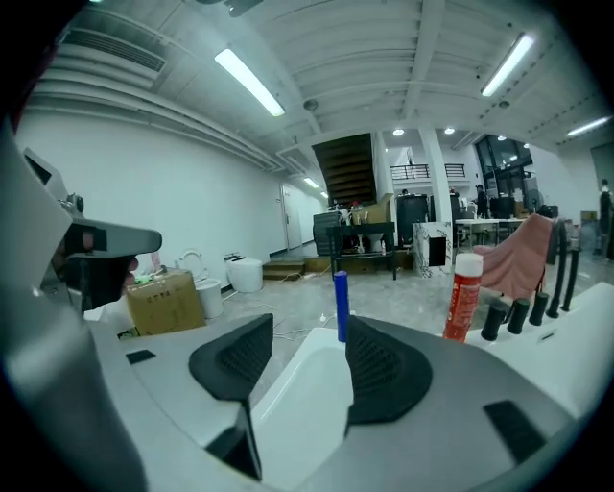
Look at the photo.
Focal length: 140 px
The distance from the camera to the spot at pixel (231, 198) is 2.51 metres.
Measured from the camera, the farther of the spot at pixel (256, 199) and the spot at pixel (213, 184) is the spot at pixel (256, 199).
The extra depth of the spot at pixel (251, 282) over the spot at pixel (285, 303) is 0.42 metres.
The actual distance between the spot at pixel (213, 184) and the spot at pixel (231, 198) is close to 0.46 metres.
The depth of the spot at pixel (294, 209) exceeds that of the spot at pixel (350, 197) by 0.73 metres.
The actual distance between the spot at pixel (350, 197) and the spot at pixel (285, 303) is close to 3.73 metres.
